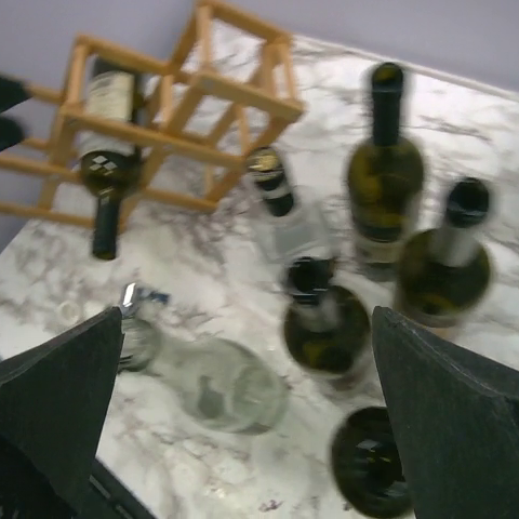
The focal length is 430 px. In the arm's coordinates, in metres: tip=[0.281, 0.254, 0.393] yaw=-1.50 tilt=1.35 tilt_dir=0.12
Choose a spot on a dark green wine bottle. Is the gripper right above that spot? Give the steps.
Dark green wine bottle: pixel (364, 460)
Where the gripper would land: (335, 428)
Gap right in the image ~ 0.032 m
Gap up in the image ~ -0.040 m
Image right, in the arm's axes = (cos(yaw), sin(yaw)) = (cos(-1.50), sin(-1.50)) = (0.071, -0.997)
Image up, in the arm's axes = (-sin(yaw), cos(yaw)) = (0.997, 0.071)
Move = gap right * image right + gap up * image up = 0.032 * (0.071, -0.997) + (-0.040) * (0.997, 0.071) = (-0.038, -0.035) m
New position = tip + move = (0.281, 0.254) + (-0.038, -0.035) = (0.243, 0.219) m
Length of the move = sqrt((-0.038)**2 + (-0.035)**2) = 0.052 m
Lined up (within 0.02 m)? 0.052 >= 0.02, so no
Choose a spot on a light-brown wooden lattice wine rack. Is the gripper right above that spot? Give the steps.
Light-brown wooden lattice wine rack: pixel (168, 137)
Where the gripper would land: (335, 428)
Gap right in the image ~ -0.148 m
Gap up in the image ~ 0.301 m
Image right, in the arm's axes = (cos(yaw), sin(yaw)) = (cos(-1.50), sin(-1.50)) = (0.071, -0.997)
Image up, in the arm's axes = (-sin(yaw), cos(yaw)) = (0.997, 0.071)
Move = gap right * image right + gap up * image up = -0.148 * (0.071, -0.997) + 0.301 * (0.997, 0.071) = (0.290, 0.169) m
New position = tip + move = (0.281, 0.254) + (0.290, 0.169) = (0.571, 0.423) m
Length of the move = sqrt(0.290**2 + 0.169**2) = 0.336 m
Lined up (within 0.02 m)? 0.336 >= 0.02, so no
